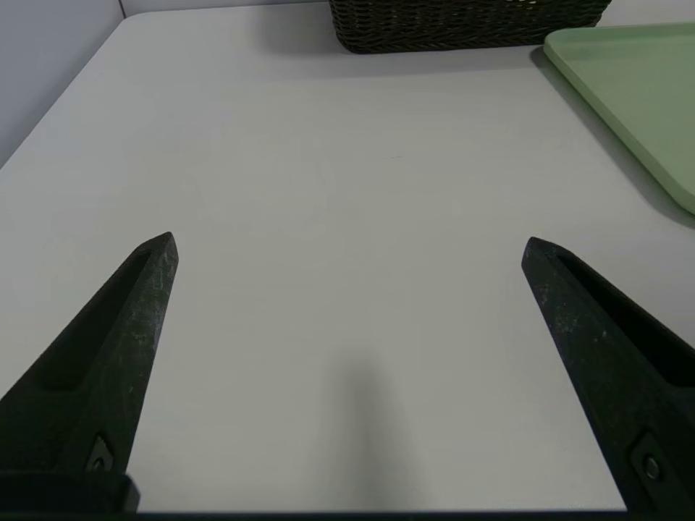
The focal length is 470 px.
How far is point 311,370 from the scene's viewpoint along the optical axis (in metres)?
0.200

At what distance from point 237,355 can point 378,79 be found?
0.288 metres

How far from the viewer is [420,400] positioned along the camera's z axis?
0.626ft

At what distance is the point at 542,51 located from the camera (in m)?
0.436

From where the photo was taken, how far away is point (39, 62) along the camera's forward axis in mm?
378

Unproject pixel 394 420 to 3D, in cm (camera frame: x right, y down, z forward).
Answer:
(1.8, 6.3, 18.4)

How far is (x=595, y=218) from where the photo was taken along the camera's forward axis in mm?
271

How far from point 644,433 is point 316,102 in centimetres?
33.9

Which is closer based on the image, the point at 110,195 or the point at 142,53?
the point at 110,195

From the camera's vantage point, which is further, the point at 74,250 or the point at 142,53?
the point at 142,53

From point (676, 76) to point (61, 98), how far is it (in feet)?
1.674

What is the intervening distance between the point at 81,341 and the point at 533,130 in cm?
33.2

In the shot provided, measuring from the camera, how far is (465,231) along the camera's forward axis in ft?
0.864

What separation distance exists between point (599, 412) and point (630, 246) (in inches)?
7.50

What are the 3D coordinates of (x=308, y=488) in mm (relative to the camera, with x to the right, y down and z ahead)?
(-14, 82, 165)

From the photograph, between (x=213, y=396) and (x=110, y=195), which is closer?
(x=213, y=396)

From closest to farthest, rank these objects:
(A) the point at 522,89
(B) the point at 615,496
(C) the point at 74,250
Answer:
(B) the point at 615,496 → (C) the point at 74,250 → (A) the point at 522,89

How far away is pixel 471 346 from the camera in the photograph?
209mm

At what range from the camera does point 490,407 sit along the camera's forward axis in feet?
0.619

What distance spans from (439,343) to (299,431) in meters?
0.073

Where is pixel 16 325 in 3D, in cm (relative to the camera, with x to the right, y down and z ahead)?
(-16.3, 3.2, 21.6)

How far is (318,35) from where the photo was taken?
0.477 m

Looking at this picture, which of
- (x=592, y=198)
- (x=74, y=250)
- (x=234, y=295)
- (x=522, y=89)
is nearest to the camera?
(x=234, y=295)
